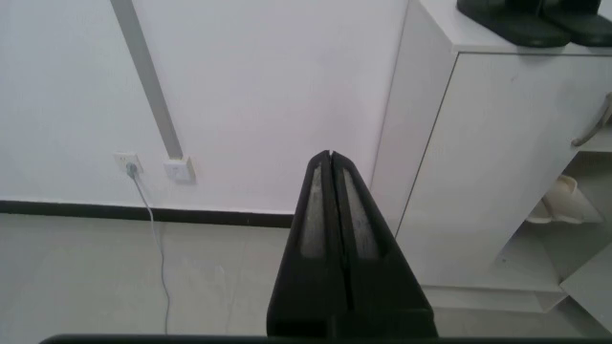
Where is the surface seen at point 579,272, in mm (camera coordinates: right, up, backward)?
(560, -198, -614)

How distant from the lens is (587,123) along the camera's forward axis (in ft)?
1.232

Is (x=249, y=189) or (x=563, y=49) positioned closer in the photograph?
(x=563, y=49)

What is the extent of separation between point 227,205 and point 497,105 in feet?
2.238

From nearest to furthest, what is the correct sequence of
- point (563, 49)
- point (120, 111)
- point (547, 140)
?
point (563, 49) < point (547, 140) < point (120, 111)

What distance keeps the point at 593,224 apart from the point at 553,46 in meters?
0.482

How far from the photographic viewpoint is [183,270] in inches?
32.16

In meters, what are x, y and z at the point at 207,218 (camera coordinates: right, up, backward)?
(-0.268, -0.124, -0.884)

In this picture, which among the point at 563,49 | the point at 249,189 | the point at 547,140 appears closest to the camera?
the point at 563,49

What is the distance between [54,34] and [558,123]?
81.2 centimetres

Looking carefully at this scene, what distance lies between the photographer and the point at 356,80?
594mm

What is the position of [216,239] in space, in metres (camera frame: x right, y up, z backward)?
(-0.237, -0.181, -0.871)

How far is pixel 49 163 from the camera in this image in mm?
784

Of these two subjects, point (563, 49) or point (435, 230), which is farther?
point (435, 230)

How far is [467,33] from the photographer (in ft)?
1.095

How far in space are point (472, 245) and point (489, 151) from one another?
23.1cm

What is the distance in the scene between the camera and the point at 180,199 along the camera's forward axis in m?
0.850

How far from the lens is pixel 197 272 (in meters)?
0.813

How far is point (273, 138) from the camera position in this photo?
694 mm

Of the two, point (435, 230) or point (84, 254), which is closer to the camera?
point (435, 230)

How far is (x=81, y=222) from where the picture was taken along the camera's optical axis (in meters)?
0.903

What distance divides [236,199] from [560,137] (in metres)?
0.686

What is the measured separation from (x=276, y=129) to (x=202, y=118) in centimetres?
16.1
